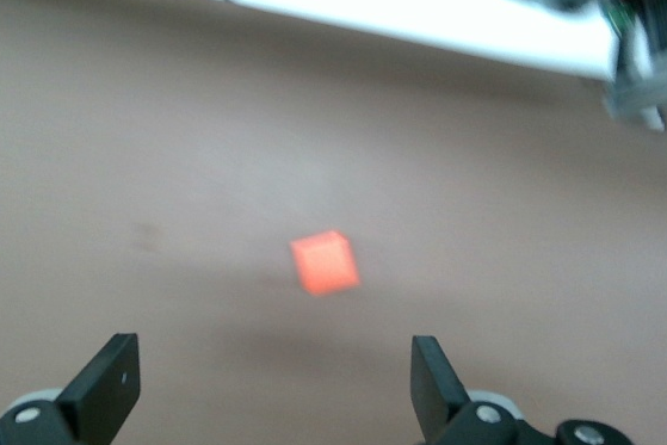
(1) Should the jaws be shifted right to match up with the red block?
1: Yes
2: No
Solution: 1
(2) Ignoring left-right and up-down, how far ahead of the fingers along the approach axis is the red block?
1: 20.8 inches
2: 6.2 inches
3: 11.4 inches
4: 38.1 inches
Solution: 3
